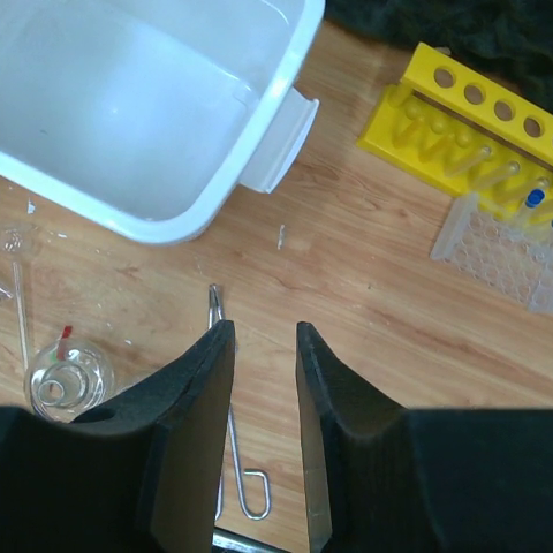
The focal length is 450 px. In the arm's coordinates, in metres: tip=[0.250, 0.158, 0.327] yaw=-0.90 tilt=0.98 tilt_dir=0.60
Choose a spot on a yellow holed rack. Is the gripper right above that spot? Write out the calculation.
Yellow holed rack: at (452, 127)
Where the gripper would land: (243, 325)
Error right in the picture ≈ 0.220 m
Error up in the picture ≈ 0.211 m
Picture right, in the arm's axes = (cos(yaw), sin(yaw)) = (cos(-0.90), sin(-0.90)) = (0.622, -0.783)
Picture up, in the arm's axes = (-sin(yaw), cos(yaw)) = (0.783, 0.622)
Move = error right * picture right + error up * picture up = 0.220 * (0.622, -0.783) + 0.211 * (0.783, 0.622) = (0.302, -0.041) m
Goal = tip + move = (0.250, 0.158) + (0.302, -0.041) = (0.552, 0.117) m
Length of the move = sqrt(0.302^2 + (-0.041)^2) = 0.305 m
Lined up (within 0.02 m)? 0.305 >= 0.02, so no
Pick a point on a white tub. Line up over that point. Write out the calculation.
White tub: at (129, 110)
Where the gripper would land: (243, 325)
Error right in the picture ≈ -0.121 m
Error up in the picture ≈ 0.222 m
Picture right, in the arm's axes = (cos(yaw), sin(yaw)) = (cos(-0.90), sin(-0.90)) = (0.622, -0.783)
Picture up, in the arm's axes = (-sin(yaw), cos(yaw)) = (0.783, 0.622)
Move = error right * picture right + error up * picture up = -0.121 * (0.622, -0.783) + 0.222 * (0.783, 0.622) = (0.099, 0.233) m
Goal = tip + move = (0.250, 0.158) + (0.099, 0.233) = (0.349, 0.391) m
Length of the move = sqrt(0.099^2 + 0.233^2) = 0.253 m
Lined up before the move (within 0.02 m)? 0.253 >= 0.02, so no
